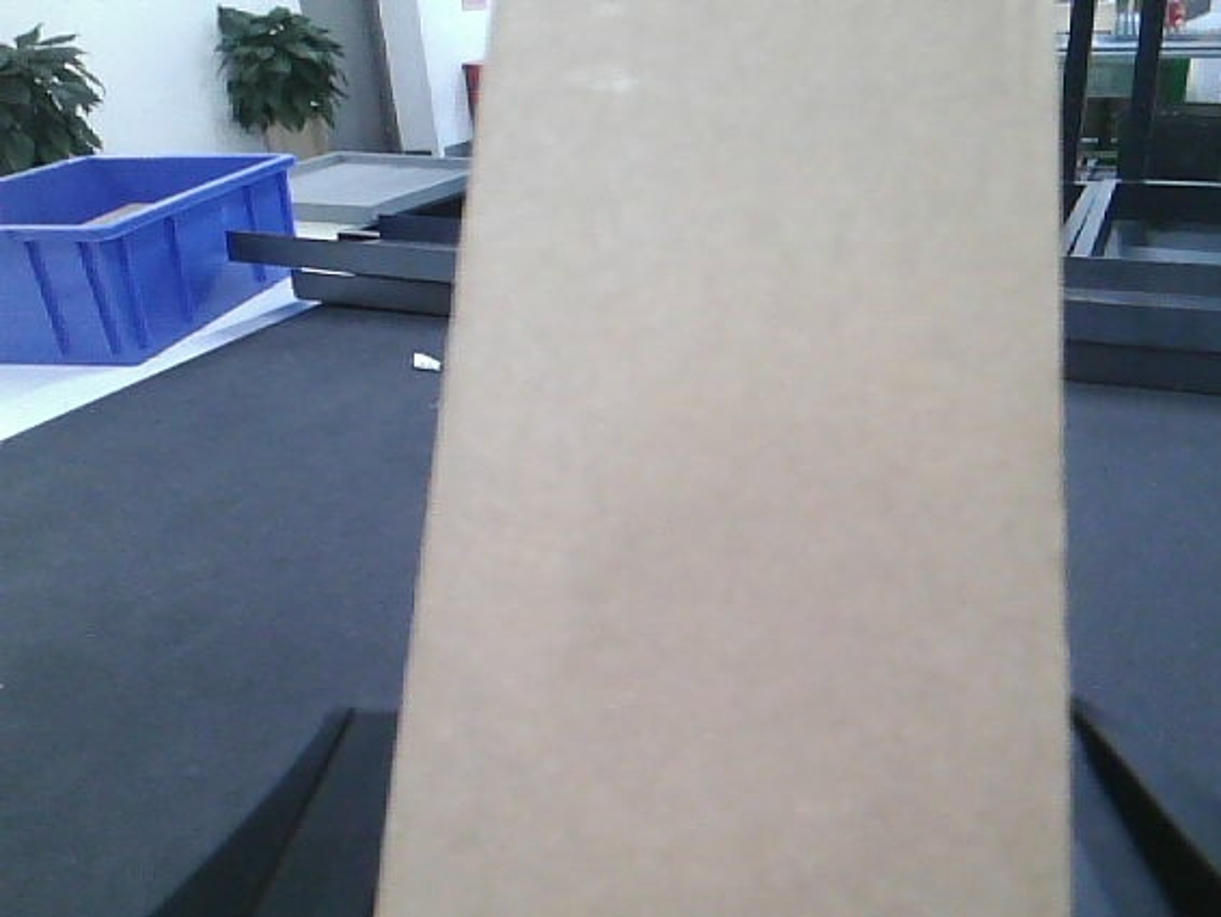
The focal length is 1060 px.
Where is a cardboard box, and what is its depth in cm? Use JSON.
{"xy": [736, 538], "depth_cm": 8.2}
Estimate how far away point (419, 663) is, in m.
0.08
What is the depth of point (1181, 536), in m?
0.76
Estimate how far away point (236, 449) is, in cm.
96.4
